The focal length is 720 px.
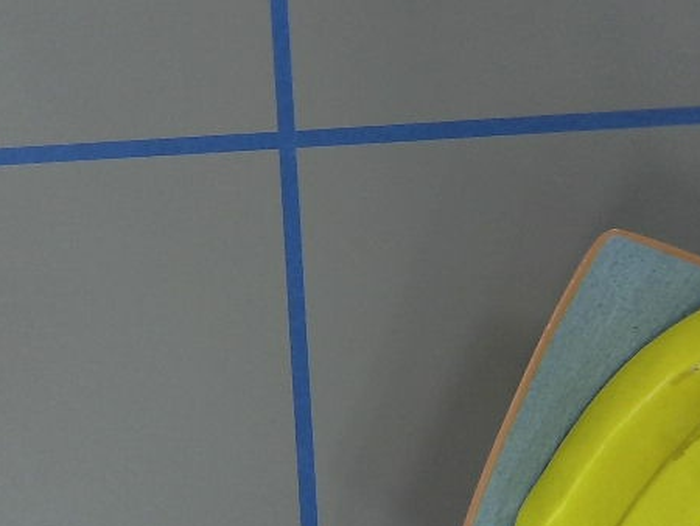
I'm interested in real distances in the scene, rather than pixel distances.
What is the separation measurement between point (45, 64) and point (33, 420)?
0.685 ft

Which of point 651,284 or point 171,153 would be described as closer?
point 651,284

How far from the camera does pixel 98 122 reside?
0.412 metres

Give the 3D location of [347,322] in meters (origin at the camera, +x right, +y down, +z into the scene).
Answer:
(-0.002, 0.035, 0.420)

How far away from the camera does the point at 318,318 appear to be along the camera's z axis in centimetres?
41.9

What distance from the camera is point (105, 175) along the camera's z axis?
1.352 feet

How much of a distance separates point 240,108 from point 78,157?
0.099 metres

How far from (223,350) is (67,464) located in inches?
4.49

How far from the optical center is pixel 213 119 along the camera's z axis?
416 millimetres

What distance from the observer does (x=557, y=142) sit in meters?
0.426

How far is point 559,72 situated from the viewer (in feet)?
1.396

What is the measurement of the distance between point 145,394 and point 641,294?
0.900 feet

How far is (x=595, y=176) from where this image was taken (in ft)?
1.400

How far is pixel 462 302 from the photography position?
1.388 ft

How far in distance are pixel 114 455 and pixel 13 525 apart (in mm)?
74

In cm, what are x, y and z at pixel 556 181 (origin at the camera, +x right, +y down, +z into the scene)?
(11.7, -4.7, 42.6)

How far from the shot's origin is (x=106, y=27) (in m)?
0.412

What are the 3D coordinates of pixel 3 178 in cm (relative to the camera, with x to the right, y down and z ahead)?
(-20.2, -5.0, 40.9)

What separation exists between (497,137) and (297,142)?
11.4 cm
